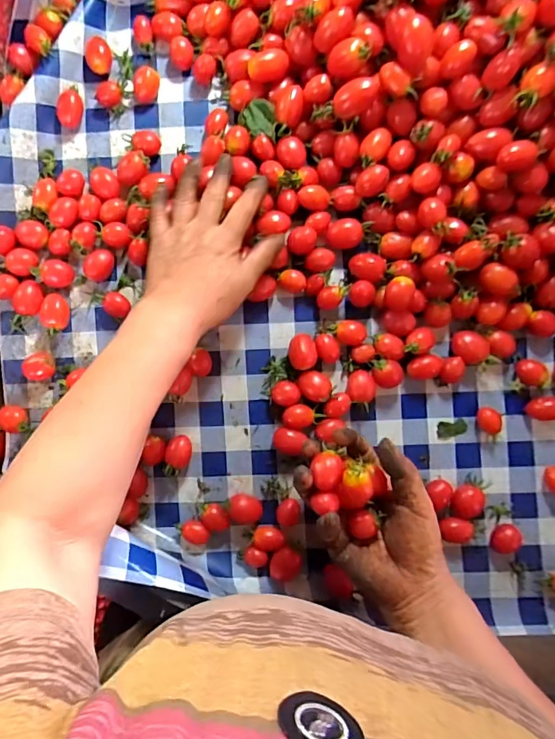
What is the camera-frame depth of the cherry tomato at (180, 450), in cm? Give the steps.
Edge pixels: (178, 435), (178, 471)
Real span across the view: about 3.4 cm
Span in the image = 471 - 435 = 36 px
Focal length: about 460 px
Depth = focal length * real span / span in the image = 460 * 3.4 / 36 = 43.4 cm
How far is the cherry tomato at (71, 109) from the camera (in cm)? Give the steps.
Edge pixels: (70, 87), (69, 131)
Real span across the view: about 4.3 cm
Span in the image = sqrt((70 - 69)^2 + (131 - 87)^2) = 44 px
Depth = focal length * real span / span in the image = 460 * 4.3 / 44 = 45.0 cm
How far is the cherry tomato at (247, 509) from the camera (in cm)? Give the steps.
Edge pixels: (226, 509), (262, 509)
Real span across the view: about 3.4 cm
Span in the image = 262 - 226 = 36 px
Depth = focal length * real span / span in the image = 460 * 3.4 / 36 = 43.4 cm
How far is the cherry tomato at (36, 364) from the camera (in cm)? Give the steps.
Edge pixels: (21, 366), (55, 366)
Real span across the view: about 3.4 cm
Span in the image = 55 - 21 = 34 px
Depth = focal length * real span / span in the image = 460 * 3.4 / 34 = 46.0 cm
